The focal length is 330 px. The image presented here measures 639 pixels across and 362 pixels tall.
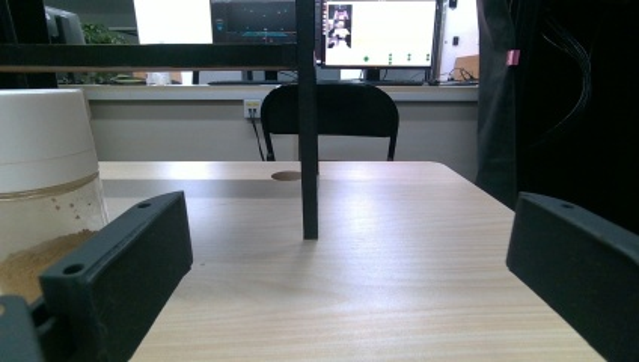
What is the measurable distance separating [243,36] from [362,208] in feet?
6.02

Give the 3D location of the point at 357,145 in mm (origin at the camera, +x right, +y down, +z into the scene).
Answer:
(154, -139, 1293)

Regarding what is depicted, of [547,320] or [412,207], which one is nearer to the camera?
[547,320]

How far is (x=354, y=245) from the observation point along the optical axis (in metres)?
0.14

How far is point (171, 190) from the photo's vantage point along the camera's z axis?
0.680ft

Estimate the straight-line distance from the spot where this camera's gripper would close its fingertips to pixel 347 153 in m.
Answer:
1.20

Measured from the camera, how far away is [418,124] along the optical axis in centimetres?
138.2

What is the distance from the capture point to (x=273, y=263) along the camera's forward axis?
0.12 metres

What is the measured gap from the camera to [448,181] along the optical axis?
0.23 metres

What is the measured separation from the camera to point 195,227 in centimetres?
15.5

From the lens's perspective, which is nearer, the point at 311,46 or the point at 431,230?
the point at 311,46

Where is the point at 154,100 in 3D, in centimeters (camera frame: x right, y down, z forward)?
(-68.3, -33.6, 136.1)

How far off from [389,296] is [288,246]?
1.89 inches

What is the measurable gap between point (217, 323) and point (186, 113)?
1.41m

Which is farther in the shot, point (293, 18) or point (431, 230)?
point (293, 18)

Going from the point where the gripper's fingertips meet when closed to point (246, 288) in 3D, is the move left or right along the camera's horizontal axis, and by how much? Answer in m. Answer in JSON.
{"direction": "left", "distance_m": 0.033}

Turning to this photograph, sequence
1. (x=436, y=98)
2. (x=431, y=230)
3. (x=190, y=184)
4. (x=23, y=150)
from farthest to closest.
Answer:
(x=436, y=98), (x=190, y=184), (x=431, y=230), (x=23, y=150)

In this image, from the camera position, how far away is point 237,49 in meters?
0.12

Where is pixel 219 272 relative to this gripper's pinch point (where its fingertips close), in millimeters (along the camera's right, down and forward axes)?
(-45, 26, 6)

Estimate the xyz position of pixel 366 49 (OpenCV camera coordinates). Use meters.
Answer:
(0.259, -0.706, 1.755)

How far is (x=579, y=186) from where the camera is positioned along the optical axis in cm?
83.4

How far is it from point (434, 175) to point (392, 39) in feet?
5.55

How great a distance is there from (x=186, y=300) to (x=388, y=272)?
69 millimetres

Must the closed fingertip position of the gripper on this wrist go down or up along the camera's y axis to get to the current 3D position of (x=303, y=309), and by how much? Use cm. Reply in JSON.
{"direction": "down", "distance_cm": 3.2}

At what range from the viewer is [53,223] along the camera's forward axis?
89 millimetres

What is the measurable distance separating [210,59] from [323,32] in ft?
5.88

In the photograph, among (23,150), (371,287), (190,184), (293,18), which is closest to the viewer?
(23,150)
